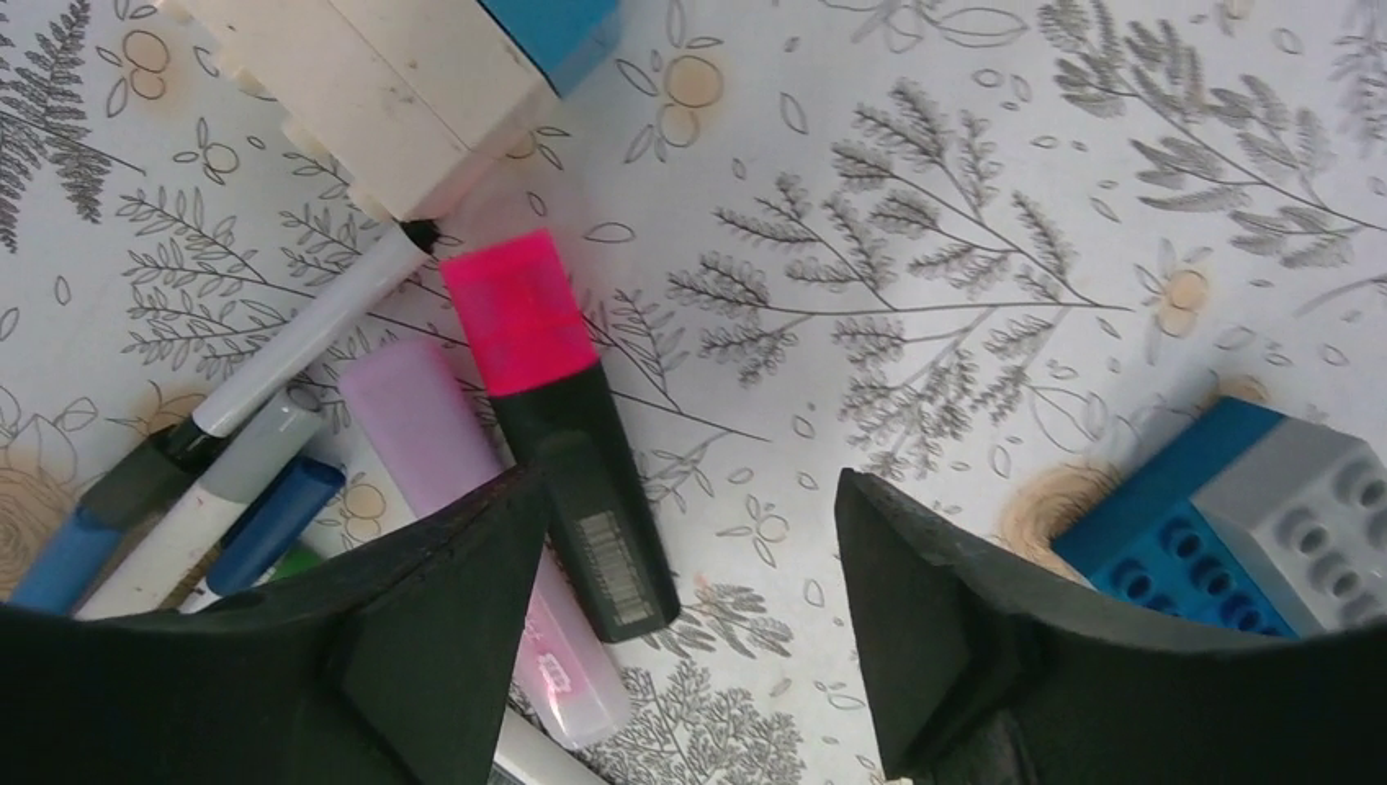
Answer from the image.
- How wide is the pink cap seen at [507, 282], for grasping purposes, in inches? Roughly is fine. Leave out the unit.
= 1
